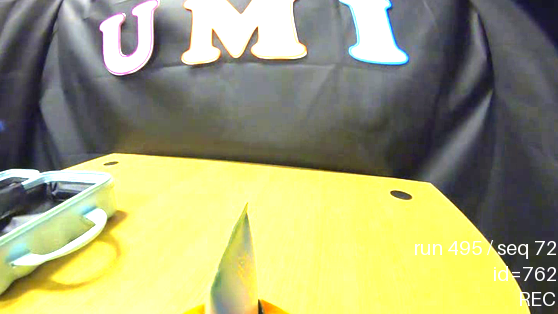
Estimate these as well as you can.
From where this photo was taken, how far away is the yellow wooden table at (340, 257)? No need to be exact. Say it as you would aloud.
three hundred five millimetres
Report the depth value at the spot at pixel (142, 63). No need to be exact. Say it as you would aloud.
six hundred seventy-eight millimetres
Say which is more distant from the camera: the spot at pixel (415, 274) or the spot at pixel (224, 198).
the spot at pixel (224, 198)
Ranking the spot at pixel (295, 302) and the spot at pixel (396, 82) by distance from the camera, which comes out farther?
the spot at pixel (396, 82)
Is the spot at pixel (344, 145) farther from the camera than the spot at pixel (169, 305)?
yes
